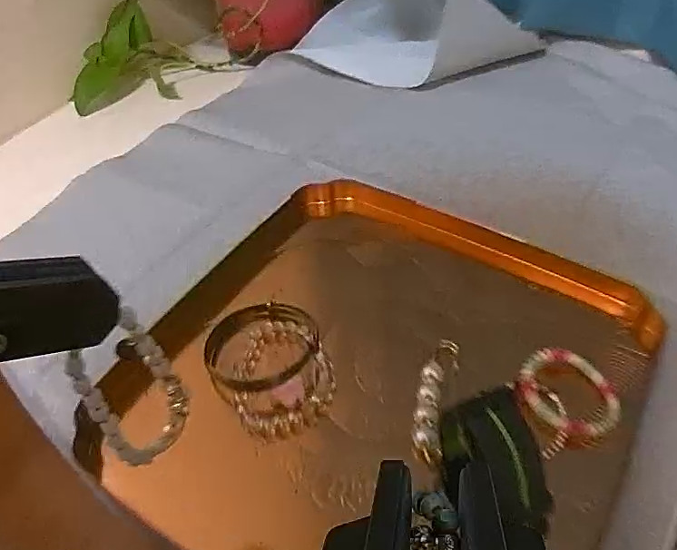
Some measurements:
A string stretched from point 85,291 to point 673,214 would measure 41.2 cm.
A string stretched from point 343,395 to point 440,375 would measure 5.1 cm.
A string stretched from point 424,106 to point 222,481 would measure 39.7 cm.
